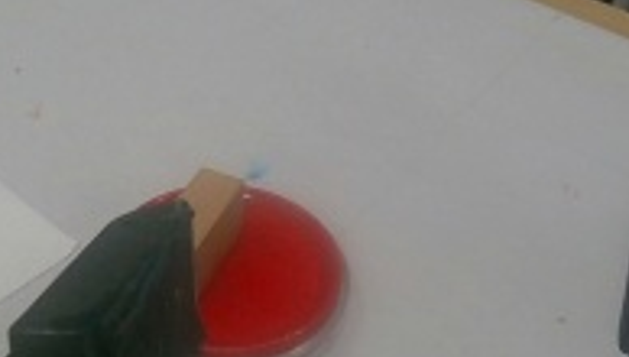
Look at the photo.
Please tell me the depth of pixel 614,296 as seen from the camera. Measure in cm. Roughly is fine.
26
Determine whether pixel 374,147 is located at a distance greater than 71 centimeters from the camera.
No
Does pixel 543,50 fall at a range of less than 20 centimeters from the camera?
No
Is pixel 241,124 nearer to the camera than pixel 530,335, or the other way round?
pixel 530,335
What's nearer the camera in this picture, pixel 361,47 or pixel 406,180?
pixel 406,180
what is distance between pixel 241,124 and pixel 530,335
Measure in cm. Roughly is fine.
15
